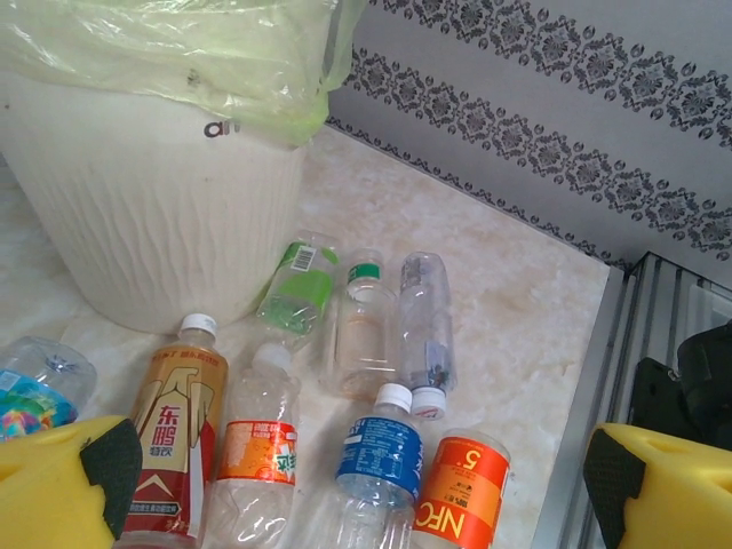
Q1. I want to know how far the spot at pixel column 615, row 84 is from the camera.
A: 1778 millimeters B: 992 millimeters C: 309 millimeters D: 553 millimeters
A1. D

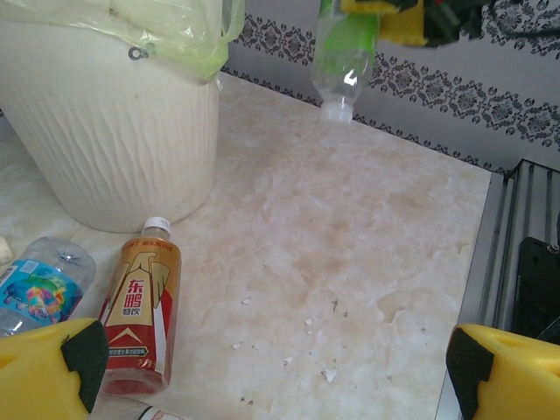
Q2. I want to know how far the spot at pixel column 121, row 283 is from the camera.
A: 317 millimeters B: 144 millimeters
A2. A

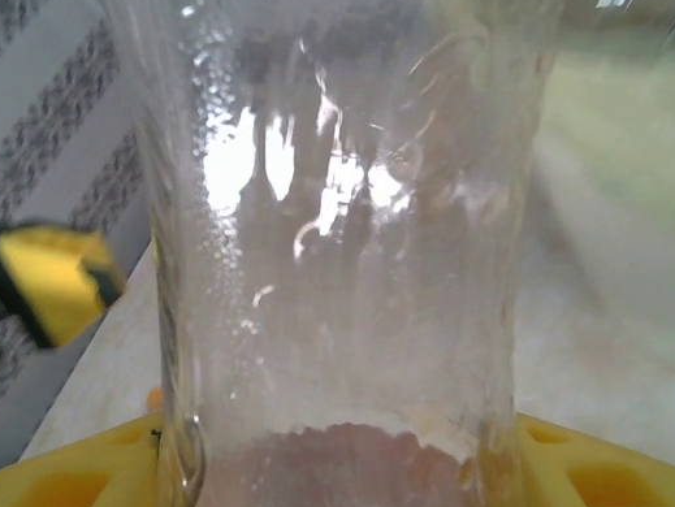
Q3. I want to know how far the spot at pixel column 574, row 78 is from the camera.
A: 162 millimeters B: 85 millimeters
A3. A

